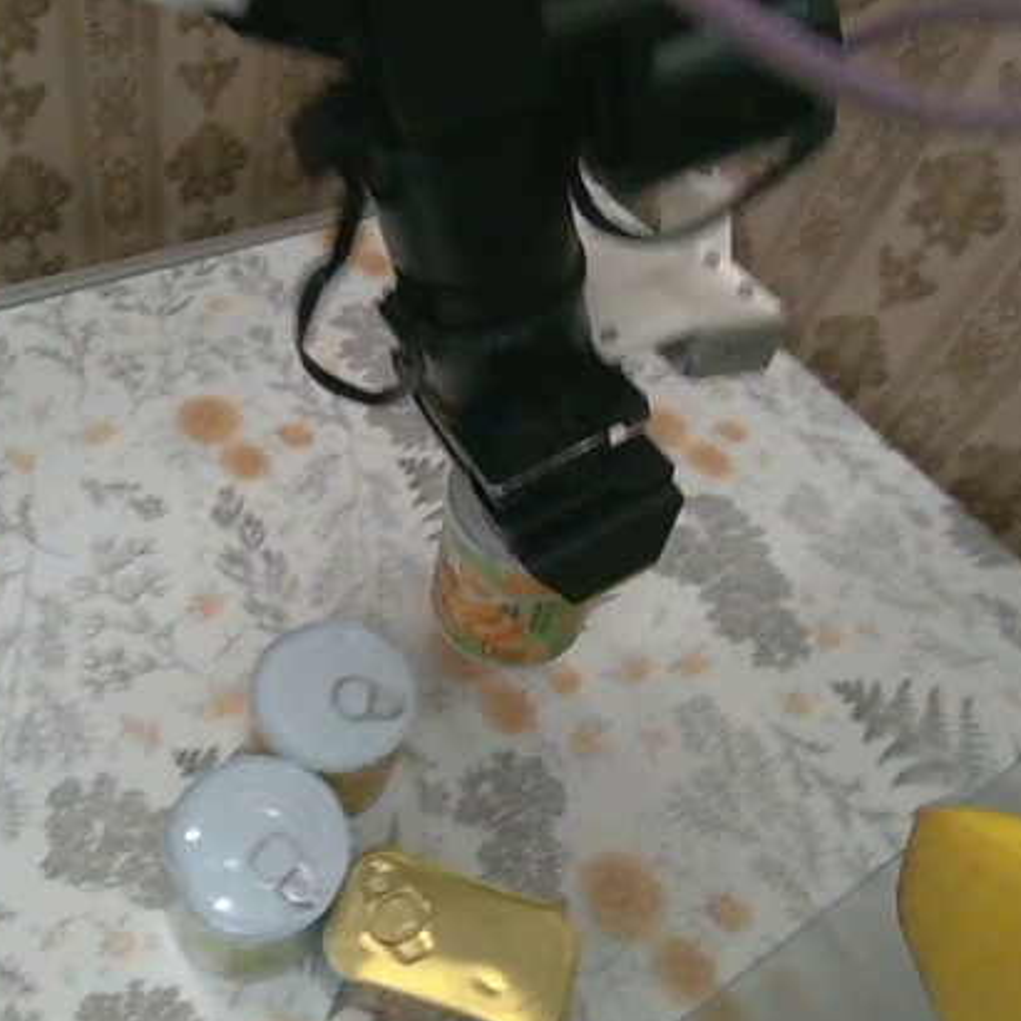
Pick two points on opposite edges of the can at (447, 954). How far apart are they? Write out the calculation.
Actual span ≈ 10.0 cm
Edge pixels: (332, 914), (571, 998)
Span in the image = √((571 - 332)² + (998 - 914)²) = 253 px
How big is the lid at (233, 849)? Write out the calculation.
Actual span ≈ 7.2 cm
Edge pixels: (167, 849), (349, 849)
Span in the image = 349 - 167 = 182 px
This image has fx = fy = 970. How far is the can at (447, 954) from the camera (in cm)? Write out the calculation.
Depth = focal length × actual span / span in the image = 970 × 10.0 / 253 = 38.3 cm
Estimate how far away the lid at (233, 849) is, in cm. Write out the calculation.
Depth = focal length × actual span / span in the image = 970 × 7.2 / 182 = 38.4 cm
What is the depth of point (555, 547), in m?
0.319
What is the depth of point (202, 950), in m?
0.387
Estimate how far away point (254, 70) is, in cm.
71.1
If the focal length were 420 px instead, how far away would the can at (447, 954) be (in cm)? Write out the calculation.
Depth = focal length × actual span / span in the image = 420 × 10.0 / 253 = 16.6 cm
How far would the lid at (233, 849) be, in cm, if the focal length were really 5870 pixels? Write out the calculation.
Depth = focal length × actual span / span in the image = 5870 × 7.2 / 182 = 232.2 cm
